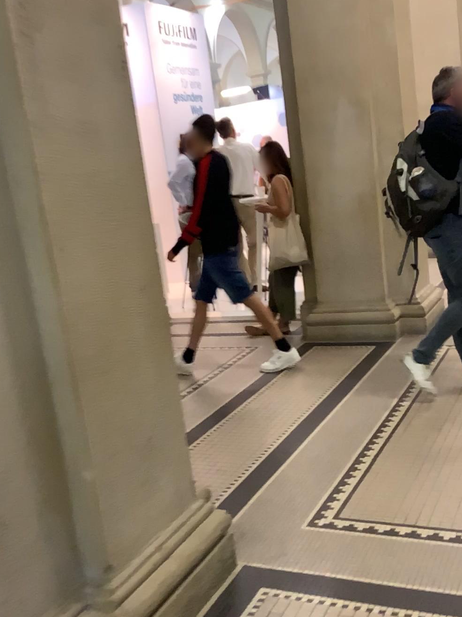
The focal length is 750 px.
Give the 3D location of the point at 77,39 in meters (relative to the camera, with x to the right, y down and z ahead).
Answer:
(-0.44, -0.76, 2.15)

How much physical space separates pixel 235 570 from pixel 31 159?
1.61 m

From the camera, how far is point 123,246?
233 cm

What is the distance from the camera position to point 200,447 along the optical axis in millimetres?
3889

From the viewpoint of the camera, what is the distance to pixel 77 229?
213 centimetres

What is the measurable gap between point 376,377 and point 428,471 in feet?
4.89

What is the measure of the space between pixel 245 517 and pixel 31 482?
4.15 feet

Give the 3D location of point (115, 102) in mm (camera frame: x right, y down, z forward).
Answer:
(-353, -629, 2317)

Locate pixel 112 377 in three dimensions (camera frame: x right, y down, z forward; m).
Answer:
(-0.36, 0.21, 2.26)

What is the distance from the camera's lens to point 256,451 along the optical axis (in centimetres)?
376

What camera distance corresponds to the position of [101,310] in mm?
2222

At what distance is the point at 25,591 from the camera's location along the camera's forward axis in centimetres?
201

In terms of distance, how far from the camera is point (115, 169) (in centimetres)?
232

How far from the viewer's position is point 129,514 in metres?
2.32

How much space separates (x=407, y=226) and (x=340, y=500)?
1.68 m

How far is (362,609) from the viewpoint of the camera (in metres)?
2.37
